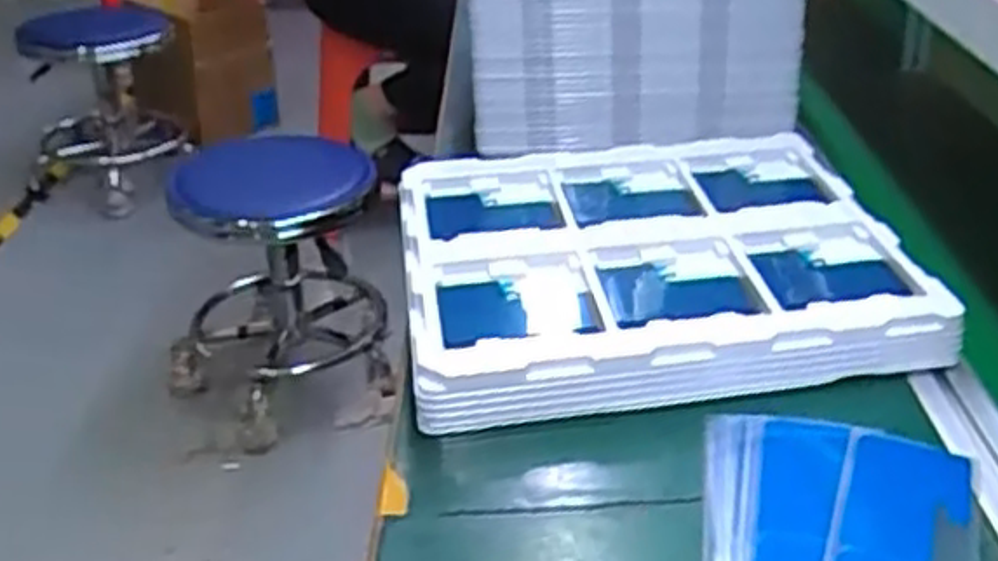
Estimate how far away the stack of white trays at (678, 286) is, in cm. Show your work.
Opposite edges: (408, 346), (963, 303)
Physical size ~ 37.6 cm
Size in pixels = sqrt((963 - 408)**2 + (346 - 303)**2) = 557 px
Focal length ~ 1030 px
Distance = focal length * physical size / size in pixels = 1030 * 37.6 / 557 = 69.5 cm
